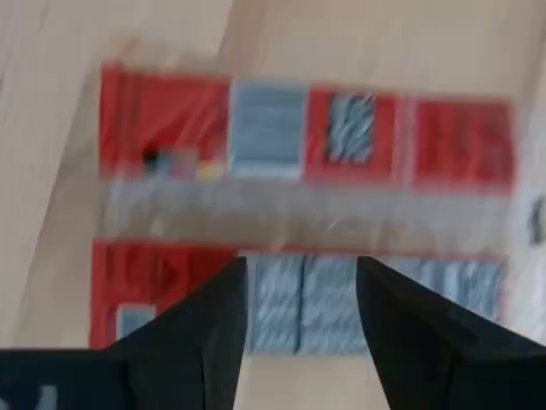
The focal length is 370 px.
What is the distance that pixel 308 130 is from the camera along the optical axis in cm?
13.7

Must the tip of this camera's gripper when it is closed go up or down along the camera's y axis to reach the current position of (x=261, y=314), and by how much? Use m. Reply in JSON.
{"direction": "down", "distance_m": 0.021}

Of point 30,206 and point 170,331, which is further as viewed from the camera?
point 30,206

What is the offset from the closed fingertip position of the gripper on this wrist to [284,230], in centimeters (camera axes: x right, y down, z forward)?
(-0.5, -0.9, 3.6)

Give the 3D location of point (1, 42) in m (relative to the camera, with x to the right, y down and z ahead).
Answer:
(-0.106, -0.063, 0.143)

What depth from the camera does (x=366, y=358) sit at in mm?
153

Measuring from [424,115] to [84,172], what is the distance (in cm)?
13.5

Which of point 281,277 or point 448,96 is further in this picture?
point 448,96

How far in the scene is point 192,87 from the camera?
131 mm

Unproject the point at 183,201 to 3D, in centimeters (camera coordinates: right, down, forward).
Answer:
(-3.3, -0.1, 13.8)

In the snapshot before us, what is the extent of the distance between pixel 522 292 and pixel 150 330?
16.5 centimetres

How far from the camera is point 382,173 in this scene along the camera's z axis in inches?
5.65

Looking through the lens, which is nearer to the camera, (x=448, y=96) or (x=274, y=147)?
(x=274, y=147)

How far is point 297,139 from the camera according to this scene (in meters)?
0.14

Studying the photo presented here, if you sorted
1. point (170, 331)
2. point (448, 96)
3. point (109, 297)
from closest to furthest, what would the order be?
point (170, 331), point (109, 297), point (448, 96)

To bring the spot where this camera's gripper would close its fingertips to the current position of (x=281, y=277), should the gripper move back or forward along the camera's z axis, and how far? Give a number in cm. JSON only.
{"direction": "forward", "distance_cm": 2.4}

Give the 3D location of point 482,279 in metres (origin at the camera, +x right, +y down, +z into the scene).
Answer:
(0.084, 0.030, 0.146)

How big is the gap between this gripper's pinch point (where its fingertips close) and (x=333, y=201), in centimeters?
4.4

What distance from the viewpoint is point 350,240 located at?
0.15m

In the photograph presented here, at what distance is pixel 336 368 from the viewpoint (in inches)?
5.97

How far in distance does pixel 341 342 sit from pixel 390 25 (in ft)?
0.44

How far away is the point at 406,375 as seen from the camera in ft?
0.25

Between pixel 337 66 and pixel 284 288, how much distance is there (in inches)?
3.72

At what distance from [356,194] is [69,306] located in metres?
0.12

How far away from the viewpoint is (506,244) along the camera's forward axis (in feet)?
0.53

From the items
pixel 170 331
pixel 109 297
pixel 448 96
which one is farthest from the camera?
pixel 448 96

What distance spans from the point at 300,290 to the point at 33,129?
12.1cm
